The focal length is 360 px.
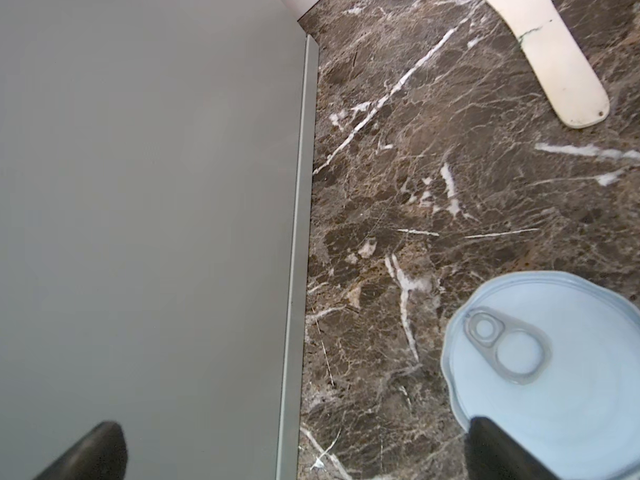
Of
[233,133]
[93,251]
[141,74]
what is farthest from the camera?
[233,133]

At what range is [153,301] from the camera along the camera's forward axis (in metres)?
0.187

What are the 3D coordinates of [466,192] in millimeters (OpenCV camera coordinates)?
(98, -30, 248)

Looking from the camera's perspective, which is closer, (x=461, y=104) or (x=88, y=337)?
(x=88, y=337)

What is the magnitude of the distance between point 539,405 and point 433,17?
295 mm

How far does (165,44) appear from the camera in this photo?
22.4 cm

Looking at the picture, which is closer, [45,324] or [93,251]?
[45,324]

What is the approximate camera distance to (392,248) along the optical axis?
0.873 feet

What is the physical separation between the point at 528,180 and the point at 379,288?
4.48 inches

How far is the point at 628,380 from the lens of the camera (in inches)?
5.16

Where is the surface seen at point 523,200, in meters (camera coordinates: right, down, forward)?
(0.123, -0.023, 0.226)

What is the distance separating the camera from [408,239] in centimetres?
26.1

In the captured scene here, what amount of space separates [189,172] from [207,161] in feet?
0.063

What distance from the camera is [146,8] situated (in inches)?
8.46

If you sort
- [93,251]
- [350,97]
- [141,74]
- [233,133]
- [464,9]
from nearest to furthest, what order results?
[93,251] → [141,74] → [233,133] → [464,9] → [350,97]

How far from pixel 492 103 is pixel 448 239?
0.319 feet

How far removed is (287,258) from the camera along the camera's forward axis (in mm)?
290

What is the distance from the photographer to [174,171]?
21.3cm

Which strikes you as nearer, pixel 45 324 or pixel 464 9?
pixel 45 324

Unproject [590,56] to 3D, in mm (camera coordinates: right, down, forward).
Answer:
(166, -107, 231)

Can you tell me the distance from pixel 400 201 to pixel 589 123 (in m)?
0.117

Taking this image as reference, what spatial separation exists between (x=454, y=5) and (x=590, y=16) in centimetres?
10.3

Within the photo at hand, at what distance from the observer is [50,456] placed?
0.451 feet
